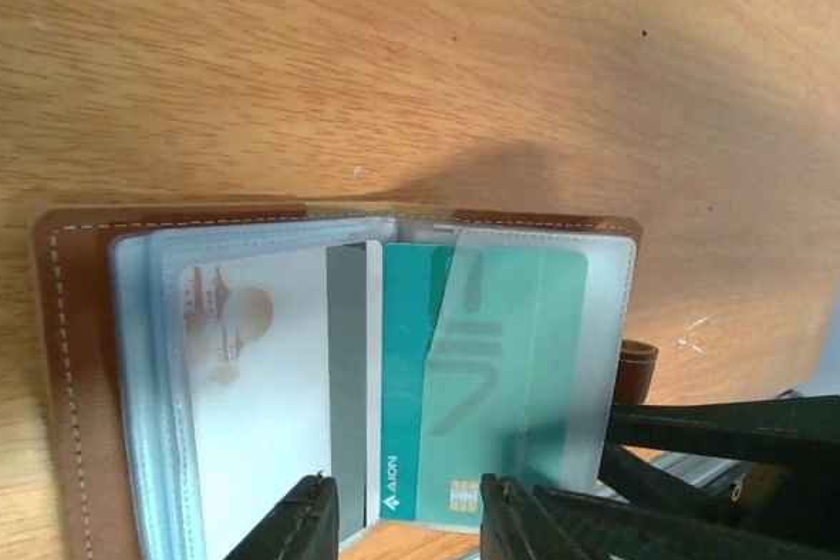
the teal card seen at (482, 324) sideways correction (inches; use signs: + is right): 0.7
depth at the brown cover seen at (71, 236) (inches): 4.1
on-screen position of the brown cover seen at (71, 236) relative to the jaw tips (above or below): above
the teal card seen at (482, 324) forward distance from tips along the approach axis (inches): 2.4
